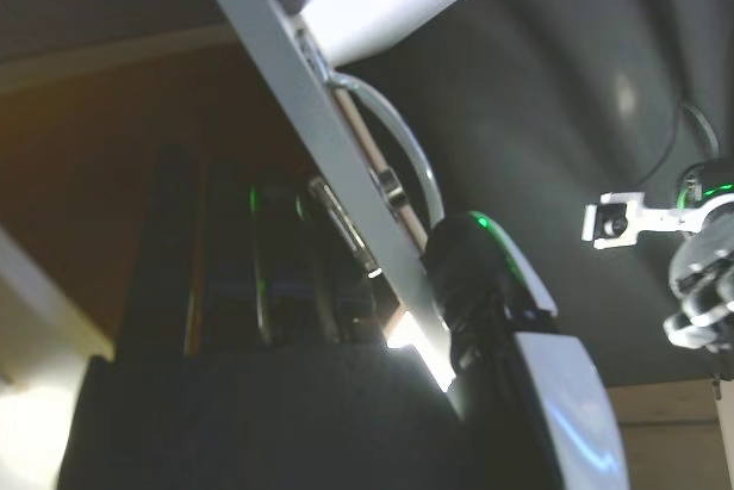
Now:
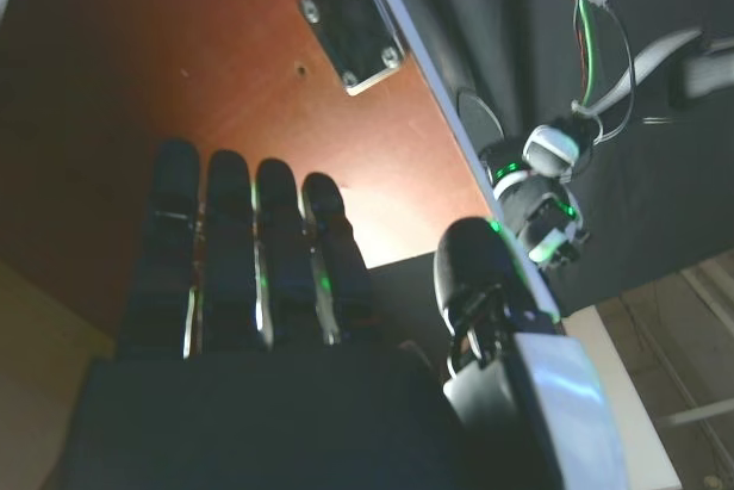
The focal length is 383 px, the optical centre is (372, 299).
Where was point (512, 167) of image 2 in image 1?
[728, 187]
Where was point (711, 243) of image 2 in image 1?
out of view
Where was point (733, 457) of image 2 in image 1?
out of view
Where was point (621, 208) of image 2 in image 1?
out of view
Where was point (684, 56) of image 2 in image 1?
out of view
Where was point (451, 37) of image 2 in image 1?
[662, 50]
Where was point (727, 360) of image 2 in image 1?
out of view
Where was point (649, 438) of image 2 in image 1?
out of view
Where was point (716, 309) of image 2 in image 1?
out of view
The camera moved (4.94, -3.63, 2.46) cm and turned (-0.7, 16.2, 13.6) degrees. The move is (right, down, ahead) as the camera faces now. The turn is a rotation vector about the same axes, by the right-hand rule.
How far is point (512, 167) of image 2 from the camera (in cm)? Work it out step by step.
In image 1: (728, 187)
Lens distortion: too large to triangulate
Depth by eye ~ 37.8 cm
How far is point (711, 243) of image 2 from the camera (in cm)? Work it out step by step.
In image 1: out of view, so can't triangulate
Depth by eye ~ 94.0 cm
